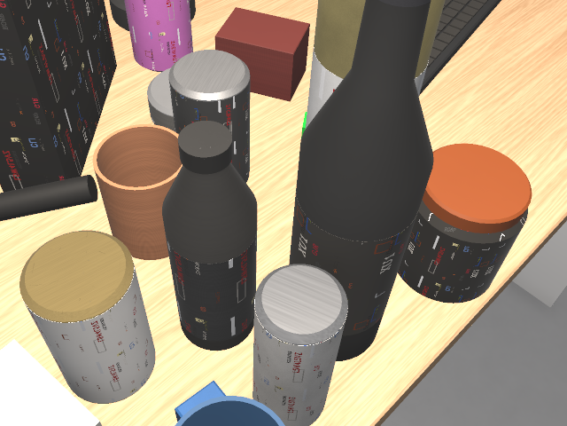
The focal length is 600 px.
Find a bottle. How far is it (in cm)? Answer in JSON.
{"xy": [212, 240], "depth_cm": 35.4}
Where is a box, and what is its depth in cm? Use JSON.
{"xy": [267, 50], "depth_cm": 61.3}
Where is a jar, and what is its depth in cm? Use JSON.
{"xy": [465, 223], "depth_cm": 41.9}
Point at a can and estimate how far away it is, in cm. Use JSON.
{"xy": [297, 341], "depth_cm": 32.0}
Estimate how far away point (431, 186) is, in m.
0.433
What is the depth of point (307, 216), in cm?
35.1
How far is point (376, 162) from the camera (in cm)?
30.5
